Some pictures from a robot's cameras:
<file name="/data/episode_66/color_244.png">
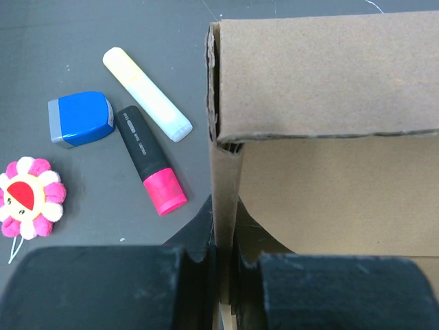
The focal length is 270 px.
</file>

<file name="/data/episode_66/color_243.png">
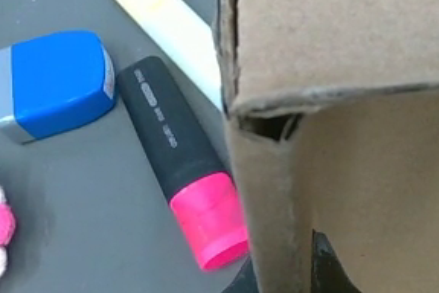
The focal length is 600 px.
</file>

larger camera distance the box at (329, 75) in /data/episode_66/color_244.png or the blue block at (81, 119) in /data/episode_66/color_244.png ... The blue block
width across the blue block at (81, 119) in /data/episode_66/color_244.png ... 6 cm
